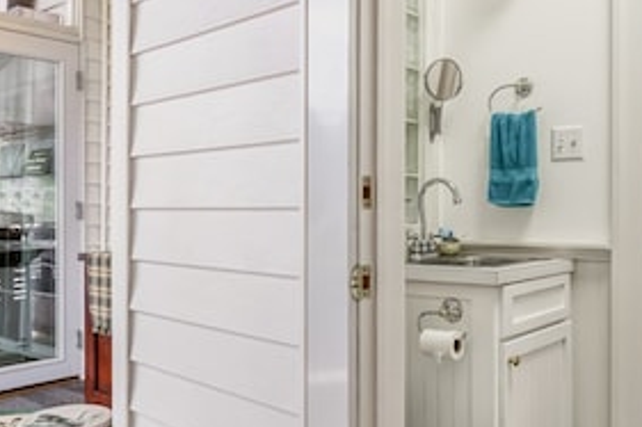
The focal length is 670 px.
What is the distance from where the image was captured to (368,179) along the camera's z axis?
1.15m

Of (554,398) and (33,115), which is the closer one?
(554,398)

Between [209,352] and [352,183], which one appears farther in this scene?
[209,352]

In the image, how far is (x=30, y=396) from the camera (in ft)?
12.1

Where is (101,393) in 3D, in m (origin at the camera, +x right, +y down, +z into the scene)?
(-0.88, 0.72, 2.64)

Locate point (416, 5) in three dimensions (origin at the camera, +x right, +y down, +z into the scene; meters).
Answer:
(0.38, -0.84, 2.73)

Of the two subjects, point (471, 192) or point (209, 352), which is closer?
point (209, 352)

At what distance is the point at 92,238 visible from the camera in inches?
162

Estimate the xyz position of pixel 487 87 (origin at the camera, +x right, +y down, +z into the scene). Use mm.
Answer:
(651, -490, 2649)

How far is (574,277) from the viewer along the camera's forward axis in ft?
7.87

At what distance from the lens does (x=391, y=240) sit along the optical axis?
47.0 inches

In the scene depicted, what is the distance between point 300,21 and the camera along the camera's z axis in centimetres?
122

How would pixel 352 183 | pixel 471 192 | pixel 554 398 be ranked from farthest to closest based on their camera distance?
pixel 471 192, pixel 554 398, pixel 352 183

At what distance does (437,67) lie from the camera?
2647 millimetres

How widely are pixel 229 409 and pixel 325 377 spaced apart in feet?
1.02

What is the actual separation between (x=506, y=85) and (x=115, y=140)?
156cm

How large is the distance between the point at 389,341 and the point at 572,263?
142 cm

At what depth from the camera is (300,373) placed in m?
1.21

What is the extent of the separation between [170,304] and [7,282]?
2701 millimetres

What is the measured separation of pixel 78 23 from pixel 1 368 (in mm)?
2085

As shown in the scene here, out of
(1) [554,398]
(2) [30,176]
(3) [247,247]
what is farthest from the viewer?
(2) [30,176]

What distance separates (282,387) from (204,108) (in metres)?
0.61

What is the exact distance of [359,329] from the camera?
1135 millimetres
